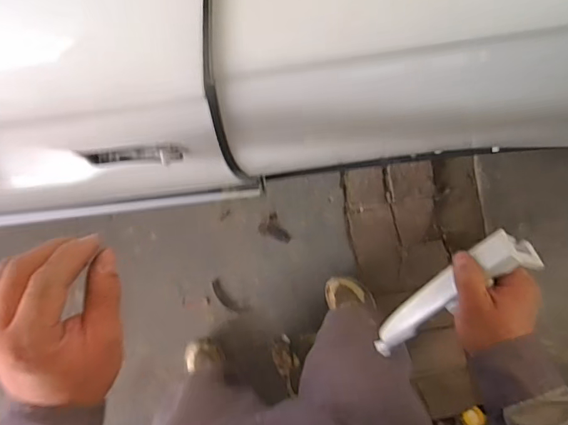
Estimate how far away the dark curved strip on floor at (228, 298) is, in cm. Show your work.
Endpoints: (212, 280), (245, 311)
Actual size ≈ 12.1 cm
Apparent size = √((245 − 212)² + (311 − 280)²) = 45 px
Focal length ≈ 470 px
Distance = focal length × actual size ÷ apparent size = 470 × 12.1 ÷ 45 = 126.4 cm
